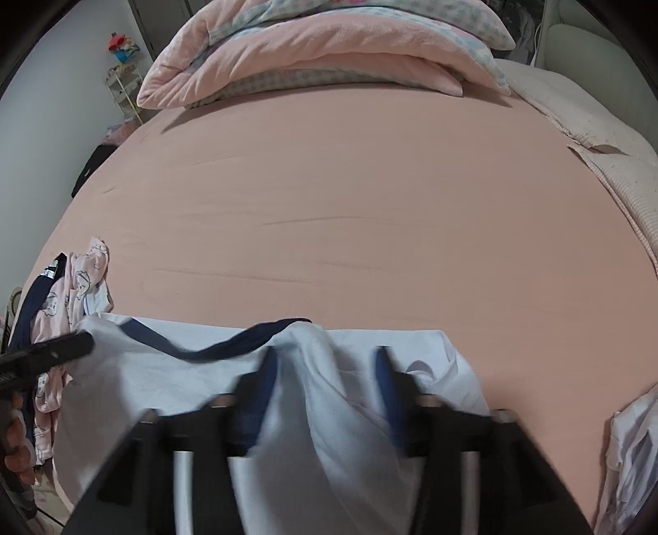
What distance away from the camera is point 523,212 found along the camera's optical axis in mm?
180

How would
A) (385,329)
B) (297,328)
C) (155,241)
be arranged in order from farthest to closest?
(155,241) → (385,329) → (297,328)

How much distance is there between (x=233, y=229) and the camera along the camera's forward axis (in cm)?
22.7

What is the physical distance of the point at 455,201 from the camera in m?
0.20

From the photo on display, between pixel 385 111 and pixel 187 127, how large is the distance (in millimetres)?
518

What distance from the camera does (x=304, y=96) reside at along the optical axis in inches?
16.53

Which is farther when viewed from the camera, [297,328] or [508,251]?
[508,251]

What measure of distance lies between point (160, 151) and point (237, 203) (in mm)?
436

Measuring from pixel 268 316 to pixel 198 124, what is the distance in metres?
0.59

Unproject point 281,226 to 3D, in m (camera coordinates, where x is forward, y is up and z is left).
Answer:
(0.216, 0.052, 0.041)

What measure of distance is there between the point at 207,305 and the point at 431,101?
461 mm

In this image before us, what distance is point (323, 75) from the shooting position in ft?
1.39

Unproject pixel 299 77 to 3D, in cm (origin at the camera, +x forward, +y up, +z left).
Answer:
(44.6, 49.1, 6.9)

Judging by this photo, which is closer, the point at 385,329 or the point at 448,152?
the point at 385,329

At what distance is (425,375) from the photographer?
0.12 metres

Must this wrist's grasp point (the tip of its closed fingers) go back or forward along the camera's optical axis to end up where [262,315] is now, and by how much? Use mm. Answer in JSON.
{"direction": "forward", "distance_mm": 45}

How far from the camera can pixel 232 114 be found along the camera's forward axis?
447 millimetres

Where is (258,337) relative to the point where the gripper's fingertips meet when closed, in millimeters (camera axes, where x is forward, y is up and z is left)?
(13, 6, 42)

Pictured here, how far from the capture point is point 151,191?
0.33 metres

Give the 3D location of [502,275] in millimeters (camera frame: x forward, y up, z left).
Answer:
(154, 7, -128)

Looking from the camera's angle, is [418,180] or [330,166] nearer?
[418,180]

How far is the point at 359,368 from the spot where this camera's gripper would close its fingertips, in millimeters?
22

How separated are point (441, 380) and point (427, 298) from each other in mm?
58

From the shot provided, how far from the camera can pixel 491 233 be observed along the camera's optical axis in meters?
0.17

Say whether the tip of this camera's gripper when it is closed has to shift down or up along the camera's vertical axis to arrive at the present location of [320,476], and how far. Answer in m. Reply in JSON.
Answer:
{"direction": "down", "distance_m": 0.058}

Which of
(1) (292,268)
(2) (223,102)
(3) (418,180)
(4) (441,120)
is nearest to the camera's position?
(1) (292,268)

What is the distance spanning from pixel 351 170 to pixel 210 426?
0.818 feet
